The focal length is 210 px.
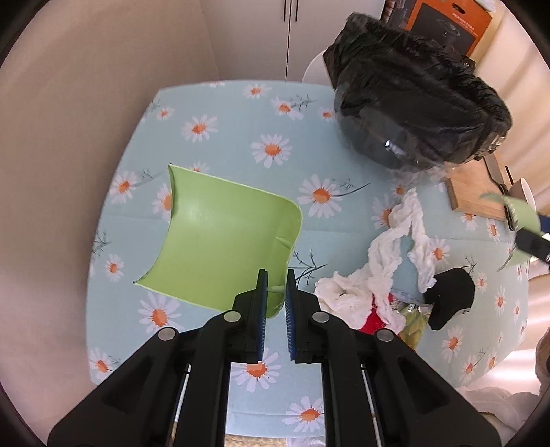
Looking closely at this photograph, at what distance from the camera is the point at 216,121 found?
12.45 inches

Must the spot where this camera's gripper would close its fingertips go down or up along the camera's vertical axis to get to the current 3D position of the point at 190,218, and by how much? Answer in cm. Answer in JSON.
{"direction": "up", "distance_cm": 3.8}

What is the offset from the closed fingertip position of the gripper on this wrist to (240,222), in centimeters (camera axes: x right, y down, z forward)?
(-2.1, -3.6, 0.5)

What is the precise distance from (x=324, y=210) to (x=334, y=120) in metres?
0.175

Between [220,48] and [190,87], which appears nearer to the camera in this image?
[190,87]

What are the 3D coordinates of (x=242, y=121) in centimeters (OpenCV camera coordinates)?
(-5.3, -16.7, 31.6)

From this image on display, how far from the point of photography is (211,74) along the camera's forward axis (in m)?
0.711

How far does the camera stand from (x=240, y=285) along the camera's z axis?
127mm

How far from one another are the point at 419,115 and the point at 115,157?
47.1 centimetres

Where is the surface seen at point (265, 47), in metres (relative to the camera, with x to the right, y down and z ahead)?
(-0.056, -1.054, 0.939)

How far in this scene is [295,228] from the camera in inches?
5.25

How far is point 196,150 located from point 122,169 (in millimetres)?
142

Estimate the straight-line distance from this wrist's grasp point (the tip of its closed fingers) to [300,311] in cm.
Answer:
4.9

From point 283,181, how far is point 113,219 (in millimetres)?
264

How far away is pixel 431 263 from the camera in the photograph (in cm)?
21.1

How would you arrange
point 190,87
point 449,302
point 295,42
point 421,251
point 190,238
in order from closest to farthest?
point 190,238
point 449,302
point 421,251
point 190,87
point 295,42

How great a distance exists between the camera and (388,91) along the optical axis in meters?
0.155

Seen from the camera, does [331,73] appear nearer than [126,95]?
Yes

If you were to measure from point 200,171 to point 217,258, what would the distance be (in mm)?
195

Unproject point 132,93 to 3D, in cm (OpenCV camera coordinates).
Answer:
(-29.8, -27.4, 30.5)

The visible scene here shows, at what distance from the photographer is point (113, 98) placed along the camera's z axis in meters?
0.258

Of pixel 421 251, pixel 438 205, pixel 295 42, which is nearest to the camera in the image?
pixel 421 251

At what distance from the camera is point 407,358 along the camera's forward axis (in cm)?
4.9

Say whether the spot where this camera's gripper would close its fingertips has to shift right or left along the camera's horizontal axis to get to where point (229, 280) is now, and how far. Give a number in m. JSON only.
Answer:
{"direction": "left", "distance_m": 0.028}

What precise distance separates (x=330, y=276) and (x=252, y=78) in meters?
1.418

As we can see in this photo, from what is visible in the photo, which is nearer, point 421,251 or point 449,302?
point 449,302

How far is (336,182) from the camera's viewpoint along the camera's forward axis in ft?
0.922
